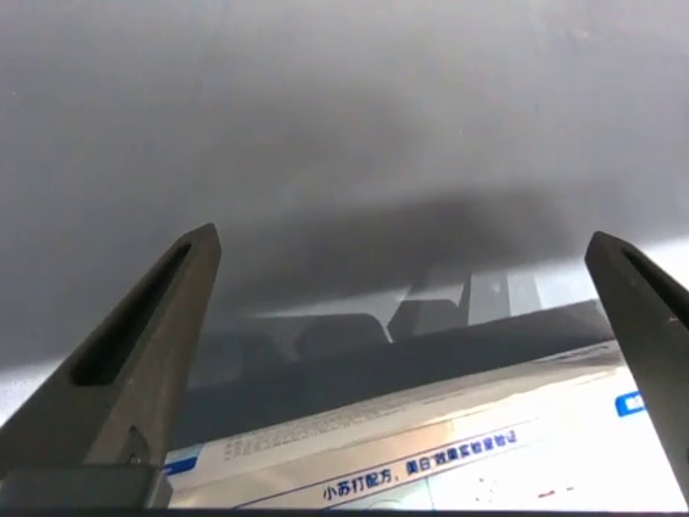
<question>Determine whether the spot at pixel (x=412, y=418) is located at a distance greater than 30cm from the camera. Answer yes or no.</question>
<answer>no</answer>
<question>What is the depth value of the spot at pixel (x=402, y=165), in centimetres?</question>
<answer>around 17.4cm</answer>
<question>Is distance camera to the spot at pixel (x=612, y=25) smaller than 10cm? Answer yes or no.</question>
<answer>no</answer>
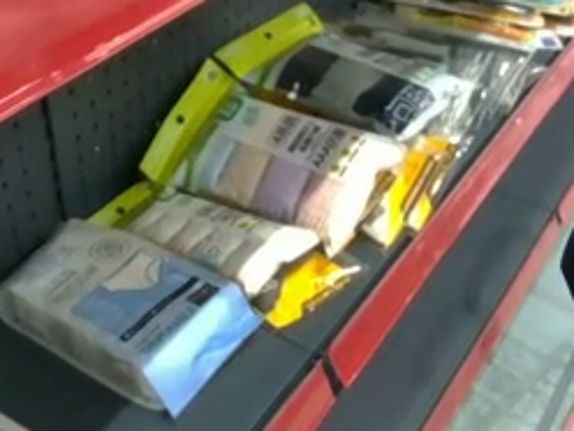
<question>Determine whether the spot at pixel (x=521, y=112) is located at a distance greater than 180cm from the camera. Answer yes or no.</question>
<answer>no</answer>
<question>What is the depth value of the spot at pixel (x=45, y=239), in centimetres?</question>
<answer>around 75.2cm</answer>
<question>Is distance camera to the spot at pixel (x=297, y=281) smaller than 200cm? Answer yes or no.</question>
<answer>yes</answer>
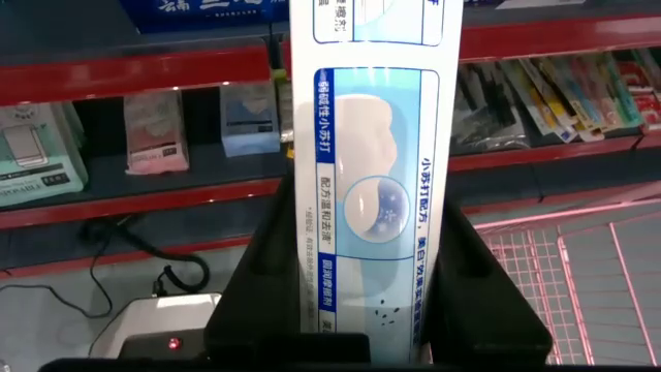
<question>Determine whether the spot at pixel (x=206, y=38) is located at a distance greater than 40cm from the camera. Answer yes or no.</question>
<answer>no</answer>
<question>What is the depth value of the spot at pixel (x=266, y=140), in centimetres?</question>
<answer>around 72.3cm</answer>
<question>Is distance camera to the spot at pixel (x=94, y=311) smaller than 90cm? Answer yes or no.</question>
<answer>no</answer>
